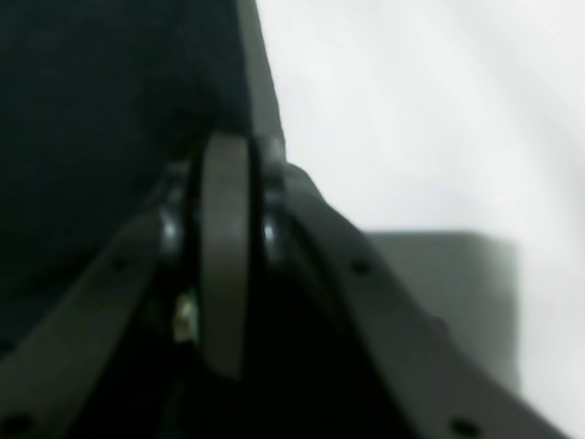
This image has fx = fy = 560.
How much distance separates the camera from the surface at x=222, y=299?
3.8 inches.
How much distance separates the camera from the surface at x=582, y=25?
5.2 inches.
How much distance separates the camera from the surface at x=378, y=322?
2.9 inches.
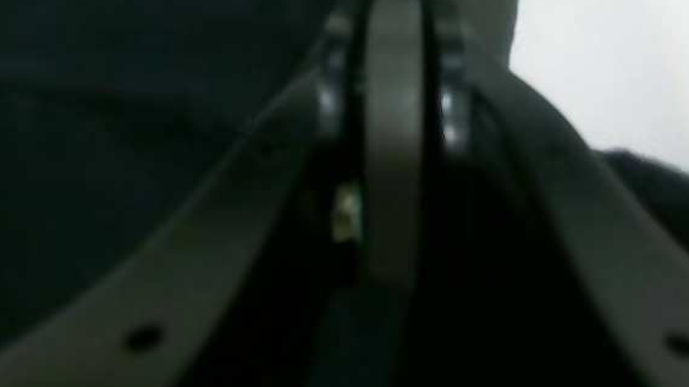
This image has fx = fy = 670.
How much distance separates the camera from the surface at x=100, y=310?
2.6 inches.
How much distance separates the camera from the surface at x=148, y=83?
7.5 inches.
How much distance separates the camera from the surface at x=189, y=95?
7.3 inches.
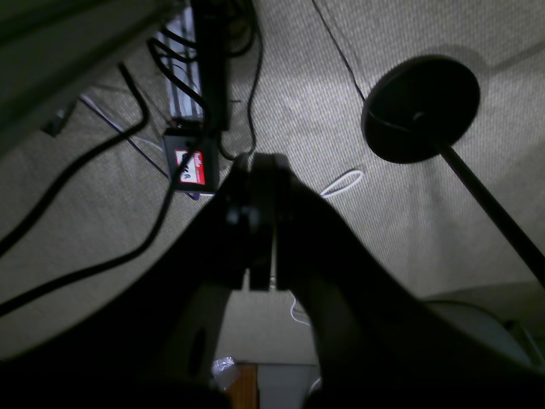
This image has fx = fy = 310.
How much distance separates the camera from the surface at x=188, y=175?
25.0 inches.
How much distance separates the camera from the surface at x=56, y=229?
33.6 inches.
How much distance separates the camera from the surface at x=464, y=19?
20.8 inches.
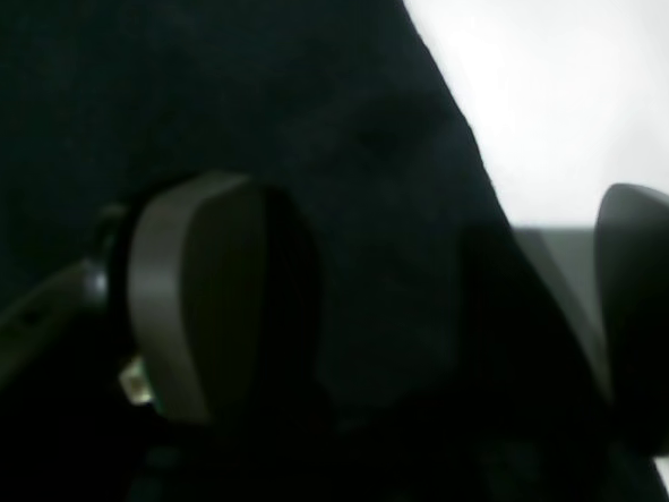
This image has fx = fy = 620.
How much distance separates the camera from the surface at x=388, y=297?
5.0 inches.
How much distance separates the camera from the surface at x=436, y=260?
4.9 inches.
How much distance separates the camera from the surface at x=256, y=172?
5.4 inches.
